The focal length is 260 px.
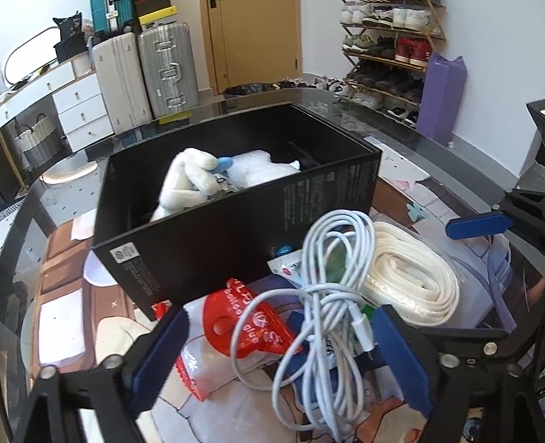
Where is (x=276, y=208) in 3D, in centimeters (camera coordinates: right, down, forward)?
(0.2, -0.7, 14.0)

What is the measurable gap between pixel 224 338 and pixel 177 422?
0.060 m

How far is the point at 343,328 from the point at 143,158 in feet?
0.637

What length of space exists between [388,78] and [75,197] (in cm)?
166.3

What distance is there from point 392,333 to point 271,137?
8.09 inches

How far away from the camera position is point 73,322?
0.147 meters

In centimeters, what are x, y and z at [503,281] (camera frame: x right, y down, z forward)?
(19.3, 4.7, 14.8)

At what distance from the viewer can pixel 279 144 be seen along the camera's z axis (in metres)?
0.248

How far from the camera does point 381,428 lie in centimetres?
9.4

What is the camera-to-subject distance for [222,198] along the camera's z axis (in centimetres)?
12.0

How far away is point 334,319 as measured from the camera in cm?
10.5

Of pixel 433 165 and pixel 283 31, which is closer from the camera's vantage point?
pixel 433 165

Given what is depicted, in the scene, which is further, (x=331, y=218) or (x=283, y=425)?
(x=331, y=218)

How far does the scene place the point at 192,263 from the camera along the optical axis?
13.5 cm

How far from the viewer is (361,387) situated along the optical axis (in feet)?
0.328

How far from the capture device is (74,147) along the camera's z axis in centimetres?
137.4

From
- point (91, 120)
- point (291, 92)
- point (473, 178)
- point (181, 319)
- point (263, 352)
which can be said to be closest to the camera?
point (181, 319)

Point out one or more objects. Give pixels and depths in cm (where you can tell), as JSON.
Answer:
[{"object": "black box", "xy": [217, 225], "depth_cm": 12.8}, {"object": "shoe rack", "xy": [389, 40], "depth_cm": 118.1}, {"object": "red-and-white packet", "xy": [238, 327], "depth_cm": 10.6}, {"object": "coiled white cable", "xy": [326, 293]}, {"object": "white plush toy", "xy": [186, 179], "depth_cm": 16.6}, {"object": "white dresser", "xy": [64, 99]}]
